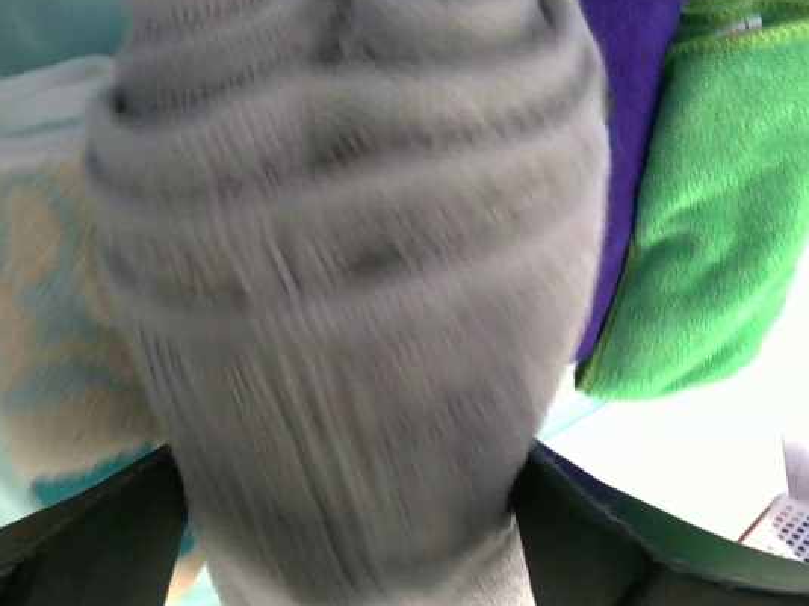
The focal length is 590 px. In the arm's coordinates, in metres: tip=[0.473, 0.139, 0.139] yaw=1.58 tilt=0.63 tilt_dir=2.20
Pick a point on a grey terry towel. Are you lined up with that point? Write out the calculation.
Grey terry towel: pixel (347, 176)
Where the gripper would land if lowered straight down: (352, 445)
Error right in the picture ≈ -0.007 m
Error up in the picture ≈ 0.069 m
Picture right, in the arm's axes = (cos(yaw), sin(yaw)) = (cos(1.58), sin(1.58)) = (-0.009, 1.000)
Picture up, in the arm's axes = (-sin(yaw), cos(yaw)) = (-1.000, -0.009)
Move = error right · picture right + error up · picture up = -0.007 · (-0.009, 1.000) + 0.069 · (-1.000, -0.009) = (-0.069, -0.008) m
Target = tip + move = (0.473, 0.139) + (-0.069, -0.008) = (0.404, 0.131) m
Distance to move = √((-0.069)² + (-0.008)²) = 0.069 m
Lined up (within 0.02 m)? 0.069 ≥ 0.02, so no
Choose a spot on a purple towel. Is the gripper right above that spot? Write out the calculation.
Purple towel: pixel (632, 14)
Where the gripper would land if lowered straight down: (352, 445)
Error right in the picture ≈ 0.124 m
Error up in the picture ≈ 0.099 m
Picture right, in the arm's axes = (cos(yaw), sin(yaw)) = (cos(1.58), sin(1.58)) = (-0.009, 1.000)
Picture up, in the arm's axes = (-sin(yaw), cos(yaw)) = (-1.000, -0.009)
Move = error right · picture right + error up · picture up = 0.124 · (-0.009, 1.000) + 0.099 · (-1.000, -0.009) = (-0.100, 0.123) m
Target = tip + move = (0.473, 0.139) + (-0.100, 0.123) = (0.373, 0.262) m
Distance to move = √((-0.100)² + 0.123²) = 0.159 m
Lined up (within 0.02 m)? 0.159 ≥ 0.02, so no
